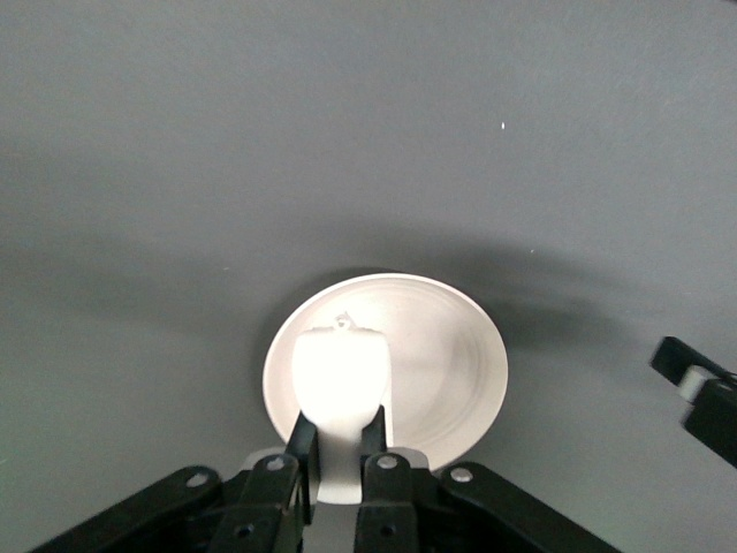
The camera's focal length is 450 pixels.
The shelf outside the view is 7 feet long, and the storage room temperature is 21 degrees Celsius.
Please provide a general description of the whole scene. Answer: A black gripper at the bottom of the view holds a white, paddle-like object in front of a round white dish. The dish rests on a plain grey surface, and part of another black device is visible at the right edge.
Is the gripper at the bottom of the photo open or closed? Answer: The gripper is closed around a white object.
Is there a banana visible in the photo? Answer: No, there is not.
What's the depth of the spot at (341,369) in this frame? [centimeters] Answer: ~15.1 cm
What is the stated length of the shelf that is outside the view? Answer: 7 feet
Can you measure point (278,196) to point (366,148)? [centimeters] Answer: ~7.5 cm
